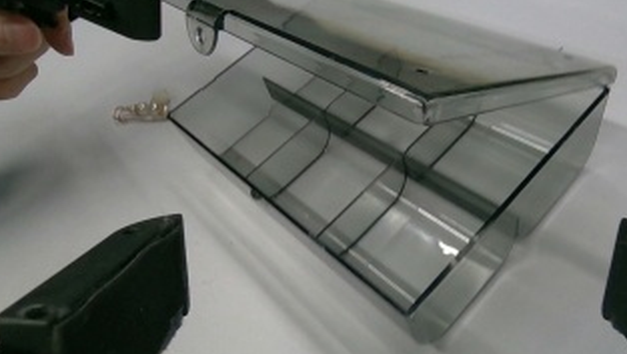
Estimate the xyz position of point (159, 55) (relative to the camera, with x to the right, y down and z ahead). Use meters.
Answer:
(-0.135, -0.108, 0.402)

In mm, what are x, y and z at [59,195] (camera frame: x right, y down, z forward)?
(-178, 13, 321)

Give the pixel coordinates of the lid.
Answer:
(407, 47)

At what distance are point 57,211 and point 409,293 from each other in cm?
25.0

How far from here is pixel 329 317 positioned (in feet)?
0.63

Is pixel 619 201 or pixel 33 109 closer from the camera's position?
pixel 619 201

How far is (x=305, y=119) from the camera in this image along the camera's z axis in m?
0.27

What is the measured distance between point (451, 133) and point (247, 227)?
0.12 metres

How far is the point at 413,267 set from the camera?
193mm

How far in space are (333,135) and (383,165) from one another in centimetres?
3.6

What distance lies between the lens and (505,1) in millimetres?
291

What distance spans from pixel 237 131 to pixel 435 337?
0.611 feet

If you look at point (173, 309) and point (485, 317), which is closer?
point (173, 309)

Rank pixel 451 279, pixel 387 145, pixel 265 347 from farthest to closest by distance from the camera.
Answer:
pixel 387 145 → pixel 265 347 → pixel 451 279

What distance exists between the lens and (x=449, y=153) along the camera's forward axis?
8.87 inches

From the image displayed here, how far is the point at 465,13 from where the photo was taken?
0.974ft

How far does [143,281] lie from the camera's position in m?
0.07

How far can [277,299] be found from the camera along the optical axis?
208 millimetres
